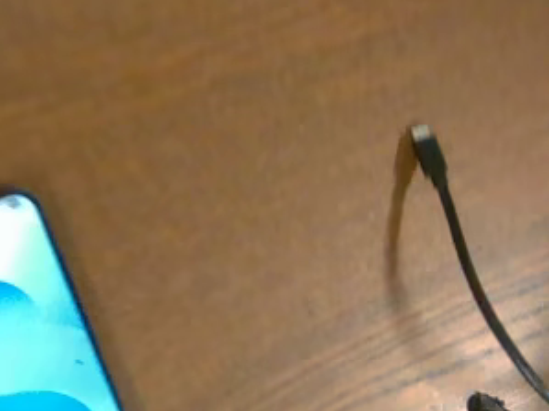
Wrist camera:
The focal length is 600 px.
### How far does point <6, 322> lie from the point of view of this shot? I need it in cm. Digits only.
22.3

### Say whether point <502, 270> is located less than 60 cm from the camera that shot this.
yep

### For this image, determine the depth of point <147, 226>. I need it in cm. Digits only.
25.2

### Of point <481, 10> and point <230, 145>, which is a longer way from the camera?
point <481, 10>

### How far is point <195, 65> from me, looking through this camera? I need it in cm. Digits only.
26.8

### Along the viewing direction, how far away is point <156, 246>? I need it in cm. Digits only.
25.2

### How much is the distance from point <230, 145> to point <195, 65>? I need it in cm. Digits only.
4.0

